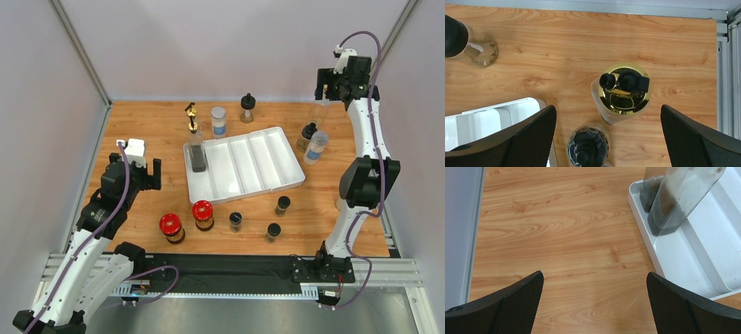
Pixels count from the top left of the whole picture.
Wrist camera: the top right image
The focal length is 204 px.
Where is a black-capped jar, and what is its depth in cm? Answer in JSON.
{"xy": [587, 147], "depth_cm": 25.1}
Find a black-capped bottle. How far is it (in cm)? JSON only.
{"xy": [455, 37], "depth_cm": 30.0}
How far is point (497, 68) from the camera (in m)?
0.40
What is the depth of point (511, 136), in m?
0.09
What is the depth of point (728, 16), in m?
0.43
